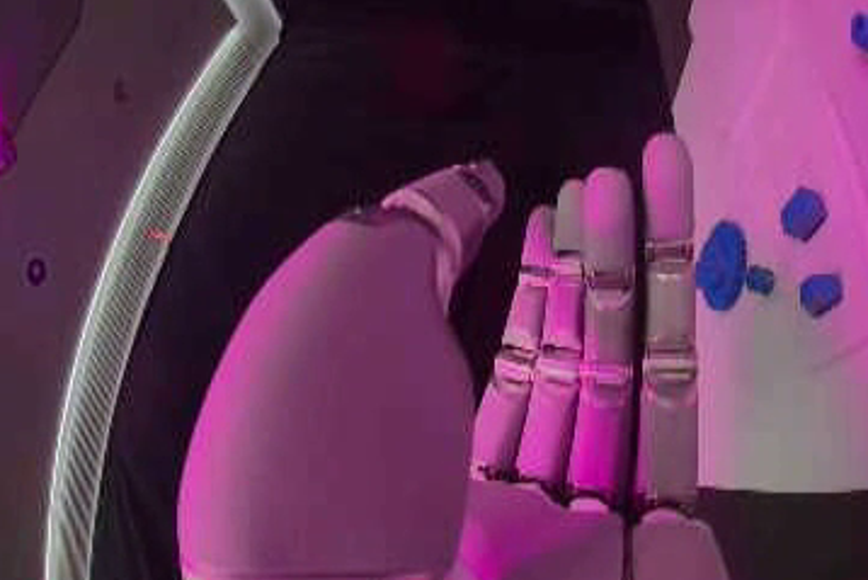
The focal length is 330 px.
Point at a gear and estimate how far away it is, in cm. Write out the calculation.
Pixel: (723, 260)
Edges: (717, 224), (726, 309)
Apparent span = sqrt((726 - 717)^2 + (309 - 224)^2) = 85 px
True span ≈ 5.4 cm
Distance from the camera = focal length * true span / apparent span = 330 * 5.4 / 85 = 21.0 cm
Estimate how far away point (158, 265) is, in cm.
113.9
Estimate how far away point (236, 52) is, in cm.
139.0
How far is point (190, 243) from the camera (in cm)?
115.2
